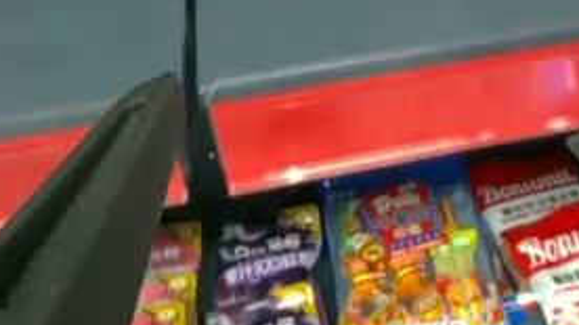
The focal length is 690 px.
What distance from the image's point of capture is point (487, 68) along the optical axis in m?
0.281

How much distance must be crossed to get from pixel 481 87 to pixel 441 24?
0.117 feet

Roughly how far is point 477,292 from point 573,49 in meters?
0.377

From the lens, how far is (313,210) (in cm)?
71.8

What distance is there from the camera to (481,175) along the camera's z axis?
2.380ft

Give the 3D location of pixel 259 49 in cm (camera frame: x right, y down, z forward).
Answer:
(-1.3, -4.9, 30.5)

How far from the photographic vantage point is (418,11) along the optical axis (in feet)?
1.012

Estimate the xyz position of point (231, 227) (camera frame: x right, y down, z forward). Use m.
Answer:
(-0.057, 0.068, 0.731)

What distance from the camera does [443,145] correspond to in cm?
29.3

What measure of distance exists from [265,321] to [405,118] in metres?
0.406

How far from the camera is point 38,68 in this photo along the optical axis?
1.056 feet

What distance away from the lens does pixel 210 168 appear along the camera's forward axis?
30.0 cm

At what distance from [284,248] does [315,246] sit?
3.1 cm

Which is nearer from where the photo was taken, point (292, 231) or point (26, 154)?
point (26, 154)

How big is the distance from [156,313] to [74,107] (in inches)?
15.50

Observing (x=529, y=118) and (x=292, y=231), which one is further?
(x=292, y=231)

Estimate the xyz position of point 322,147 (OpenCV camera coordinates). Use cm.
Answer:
(1.4, -0.6, 29.2)

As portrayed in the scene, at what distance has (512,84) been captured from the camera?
11.19 inches

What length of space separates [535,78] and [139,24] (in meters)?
0.185

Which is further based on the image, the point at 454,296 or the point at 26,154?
the point at 454,296

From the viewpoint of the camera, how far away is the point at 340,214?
2.266 ft
